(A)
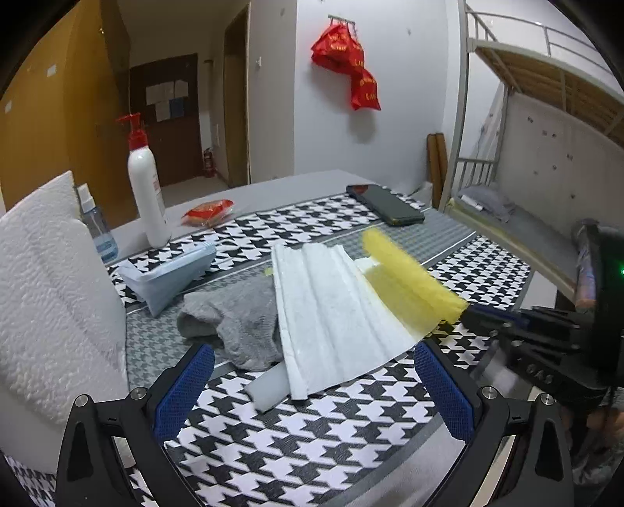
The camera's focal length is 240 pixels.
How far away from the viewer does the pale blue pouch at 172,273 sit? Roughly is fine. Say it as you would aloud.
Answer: twenty centimetres
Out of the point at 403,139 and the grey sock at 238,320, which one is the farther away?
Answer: the point at 403,139
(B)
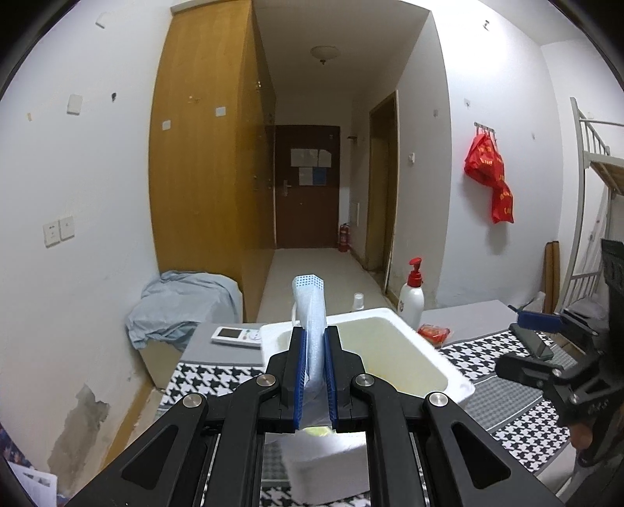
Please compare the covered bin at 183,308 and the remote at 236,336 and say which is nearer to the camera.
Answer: the remote
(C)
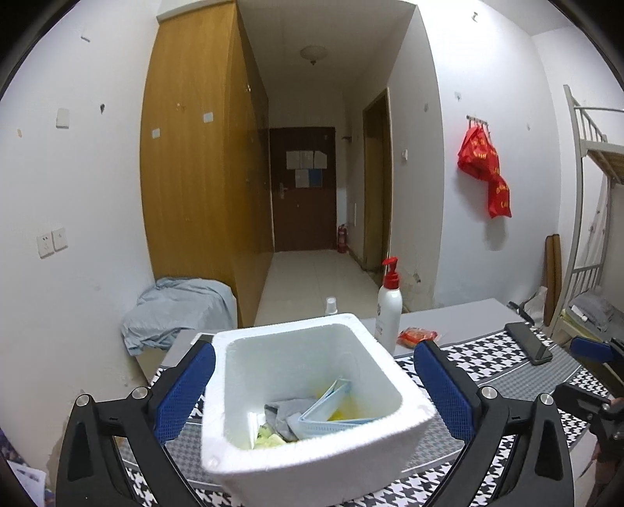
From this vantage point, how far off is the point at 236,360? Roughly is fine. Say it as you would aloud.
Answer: twenty-five centimetres
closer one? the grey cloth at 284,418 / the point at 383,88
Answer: the grey cloth at 284,418
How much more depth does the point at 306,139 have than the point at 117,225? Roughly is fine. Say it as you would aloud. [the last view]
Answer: two hundred forty-eight centimetres
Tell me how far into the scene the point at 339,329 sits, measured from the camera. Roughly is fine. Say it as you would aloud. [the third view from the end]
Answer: eighteen centimetres
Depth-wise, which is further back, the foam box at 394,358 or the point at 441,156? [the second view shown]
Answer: the point at 441,156
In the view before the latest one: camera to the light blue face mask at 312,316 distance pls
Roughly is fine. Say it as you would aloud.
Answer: thirteen centimetres
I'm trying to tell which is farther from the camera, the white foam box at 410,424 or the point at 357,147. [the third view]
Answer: the point at 357,147
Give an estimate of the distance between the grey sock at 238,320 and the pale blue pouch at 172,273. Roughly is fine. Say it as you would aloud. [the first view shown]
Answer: nine centimetres
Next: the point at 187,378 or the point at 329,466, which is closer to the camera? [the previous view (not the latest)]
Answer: the point at 329,466
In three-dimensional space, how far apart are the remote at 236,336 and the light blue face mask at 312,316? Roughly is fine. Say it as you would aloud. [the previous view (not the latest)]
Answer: forty-one centimetres
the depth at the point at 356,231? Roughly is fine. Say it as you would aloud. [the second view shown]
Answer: three hundred forty-six centimetres
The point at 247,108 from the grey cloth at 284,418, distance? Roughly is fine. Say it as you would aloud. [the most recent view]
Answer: two hundred twenty-one centimetres
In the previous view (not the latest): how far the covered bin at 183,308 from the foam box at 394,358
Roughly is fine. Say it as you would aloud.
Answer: one hundred nine centimetres
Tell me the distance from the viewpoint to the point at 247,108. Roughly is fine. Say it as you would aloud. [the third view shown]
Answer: one hundred sixty-eight centimetres
